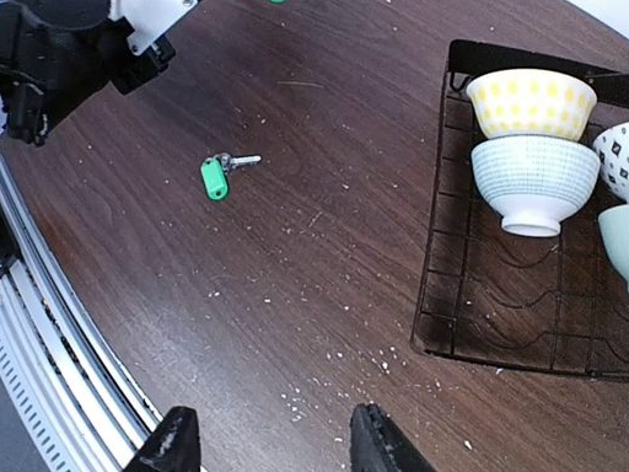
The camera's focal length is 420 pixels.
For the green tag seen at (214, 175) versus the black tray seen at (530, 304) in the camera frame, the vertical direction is up.
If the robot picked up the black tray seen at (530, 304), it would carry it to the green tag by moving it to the left in the frame.
